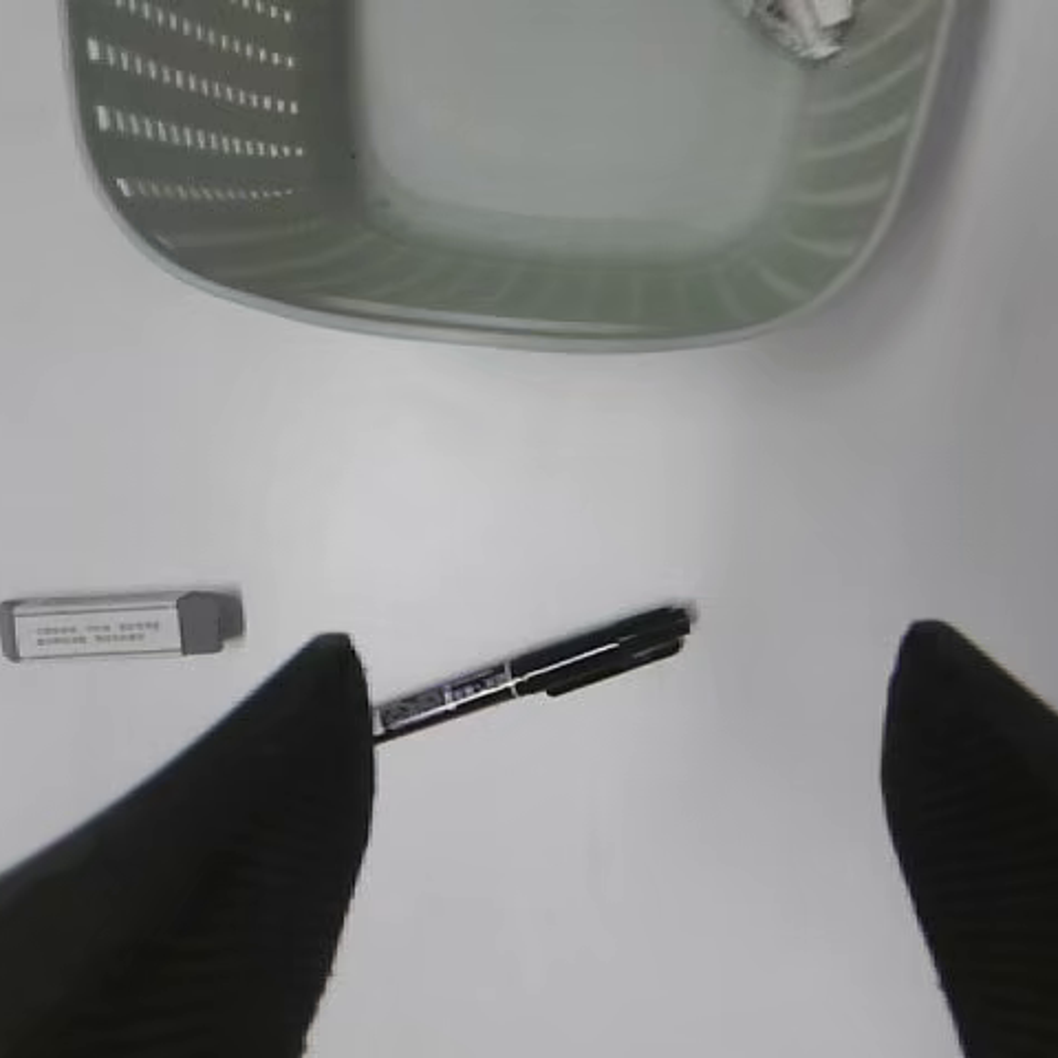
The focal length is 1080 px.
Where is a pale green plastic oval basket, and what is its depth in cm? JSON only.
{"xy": [545, 175], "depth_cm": 27.4}
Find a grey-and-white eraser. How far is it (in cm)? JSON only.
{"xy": [144, 622], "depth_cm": 28.9}
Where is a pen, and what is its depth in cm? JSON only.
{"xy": [585, 660], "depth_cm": 29.1}
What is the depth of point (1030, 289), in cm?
27.6
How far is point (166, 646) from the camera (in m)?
0.289
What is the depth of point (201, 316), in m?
0.283
